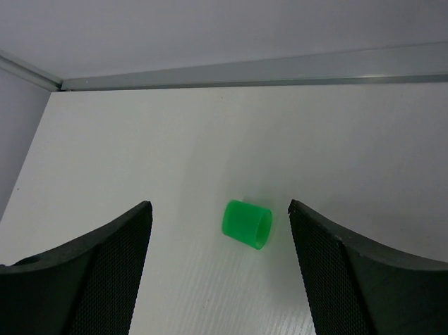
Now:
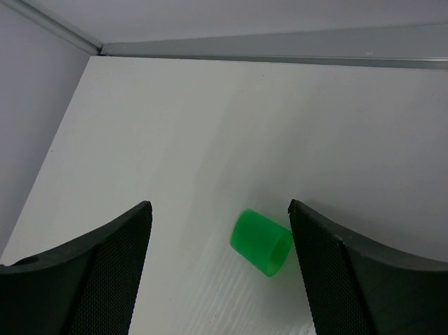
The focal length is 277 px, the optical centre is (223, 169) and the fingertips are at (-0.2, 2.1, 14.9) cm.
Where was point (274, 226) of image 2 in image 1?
[257, 209]
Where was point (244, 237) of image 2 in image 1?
[233, 223]
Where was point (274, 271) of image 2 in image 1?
[261, 244]
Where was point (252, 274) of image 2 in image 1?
[243, 251]
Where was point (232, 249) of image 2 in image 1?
[223, 234]
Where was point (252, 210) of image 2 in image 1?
[236, 200]
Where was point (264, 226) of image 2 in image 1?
[247, 209]
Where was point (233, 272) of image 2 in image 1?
[224, 255]
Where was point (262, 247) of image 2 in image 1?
[249, 228]
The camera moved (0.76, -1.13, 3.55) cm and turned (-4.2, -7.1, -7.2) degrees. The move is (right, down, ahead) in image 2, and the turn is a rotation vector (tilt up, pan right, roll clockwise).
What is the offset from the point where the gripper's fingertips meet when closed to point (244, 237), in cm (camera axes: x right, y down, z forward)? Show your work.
Same point in image 1: (233, 223)
Lens distortion: small
With the camera's turn undone = (233, 223) rotated by (4.2, 7.1, 7.2) degrees = (262, 206)
Shift in y = 206 − 237 = -31 px
Pixels from centre = 206 − 169 = 37 px
Depth = (focal length × move down − pixels from centre × move ahead) / shift = (277 × (-1.13) − 37 × 3.55) / (-31) = (-313.01 − 131.35) / (-31) = -444.36 / (-31) = 14.3 cm
Right of the camera = (x − centre x) × depth / focal length = (244 − 223) × 14.3 / 277 = 1.1 cm
Down from the camera = (y − centre y) × depth / focal length = (237 − 169) × 14.3 / 277 = 3.5 cm
From the fingertips = (right, down, depth) − fingertips = (1.1, 3.5, 14.3) − (-0.2, 2.1, 14.9) = (1.3, 1.4, -0.6) cm
Between the fingers? yes
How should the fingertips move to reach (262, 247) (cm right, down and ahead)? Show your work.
Same point in image 1: (249, 228)
Lens distortion: small
With the camera's turn undone = (249, 228) rotated by (4.2, 7.1, 7.2) degrees = (277, 213)
Shift in y = 213 − 247 = -34 px
Pixels from centre = 213 − 169 = 44 px
Depth = (focal length × move down − pixels from centre × move ahead) / shift = (277 × (-1.13) − 44 × 3.55) / (-34) = (-313.01 − 156.2) / (-34) = -469.21 / (-34) = 13.8 cm
Right of the camera = (x − centre x) × depth / focal length = (262 − 223) × 13.8 / 277 = 1.9 cm
Down from the camera = (y − centre y) × depth / focal length = (247 − 169) × 13.8 / 277 = 3.9 cm
From the fingertips = (right, down, depth) − fingertips = (1.9, 3.9, 13.8) − (-0.2, 2.1, 14.9) = (2.1, 1.8, -1.1) cm
Between the fingers? maybe
